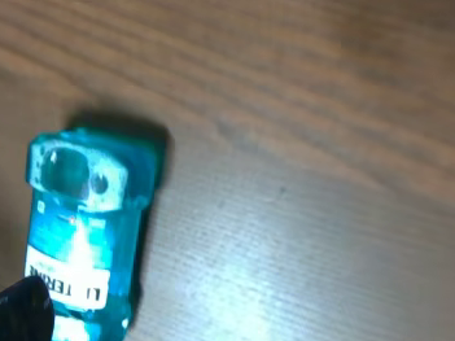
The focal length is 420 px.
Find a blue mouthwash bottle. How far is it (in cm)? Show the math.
Position in the image: (92, 167)
Opposite edges: (27, 249), (133, 269)
Apparent size = √((133 - 27)² + (269 - 249)²) = 108 px
True size ≈ 6.5 cm
Distance from the camera = focal length × true size / apparent size = 420 × 6.5 / 108 = 25.3 cm
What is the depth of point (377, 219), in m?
0.238
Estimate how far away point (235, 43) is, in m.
0.245
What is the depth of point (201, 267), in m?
0.266
